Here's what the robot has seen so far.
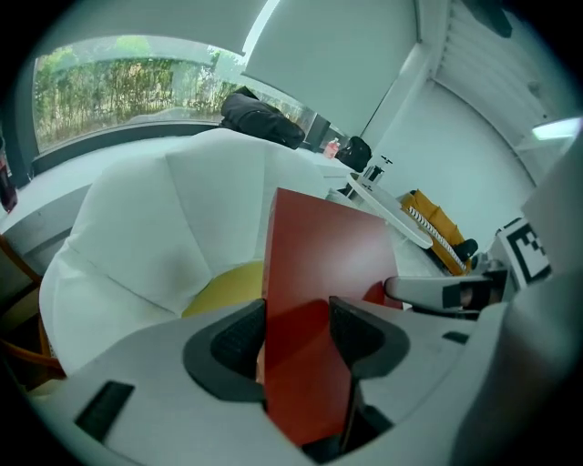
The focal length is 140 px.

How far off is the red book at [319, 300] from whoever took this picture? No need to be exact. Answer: 0.10 metres
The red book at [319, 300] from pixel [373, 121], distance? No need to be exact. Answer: 2.17 metres
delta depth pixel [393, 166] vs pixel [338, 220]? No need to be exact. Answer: 1.91 metres
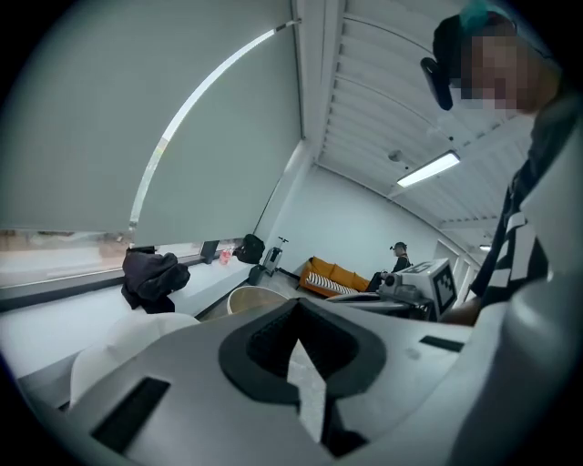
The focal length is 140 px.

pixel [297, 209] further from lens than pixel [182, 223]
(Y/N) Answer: Y
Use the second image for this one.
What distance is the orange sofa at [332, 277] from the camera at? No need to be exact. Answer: 2.79 metres
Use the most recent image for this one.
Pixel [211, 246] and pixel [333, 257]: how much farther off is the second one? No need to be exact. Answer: 1.80 metres
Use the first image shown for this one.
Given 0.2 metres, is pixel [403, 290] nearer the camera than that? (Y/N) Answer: Y
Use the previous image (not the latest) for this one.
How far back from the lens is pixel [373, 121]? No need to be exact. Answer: 1.33 metres
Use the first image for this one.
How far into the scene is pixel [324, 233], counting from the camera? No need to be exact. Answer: 0.12 metres
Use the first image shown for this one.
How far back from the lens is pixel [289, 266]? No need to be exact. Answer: 0.10 metres
